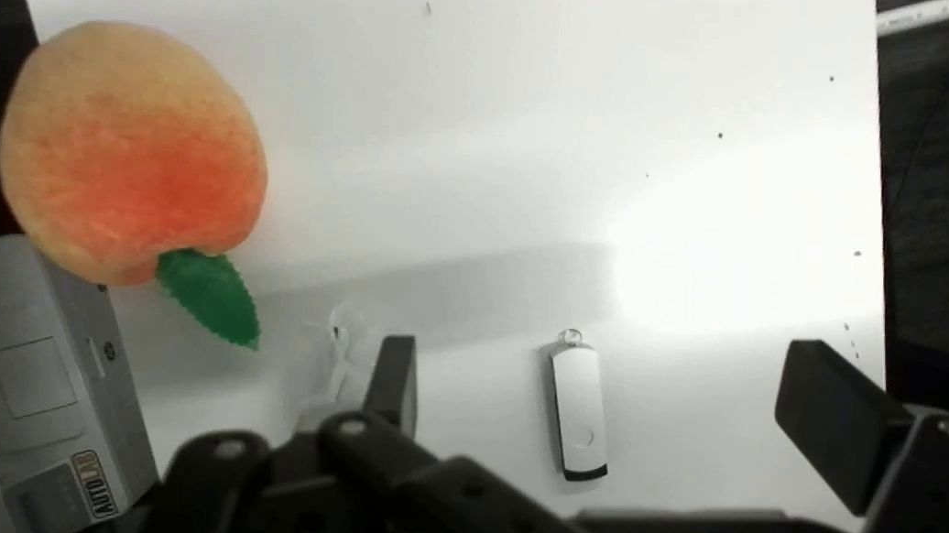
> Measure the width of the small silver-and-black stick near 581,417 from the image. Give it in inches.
0.8 inches
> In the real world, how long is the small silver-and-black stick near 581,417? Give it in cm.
6.1 centimetres
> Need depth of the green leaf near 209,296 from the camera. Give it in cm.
22.3 centimetres
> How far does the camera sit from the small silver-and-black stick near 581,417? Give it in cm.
26.6 centimetres
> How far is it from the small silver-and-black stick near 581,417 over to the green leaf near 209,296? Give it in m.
0.145 metres
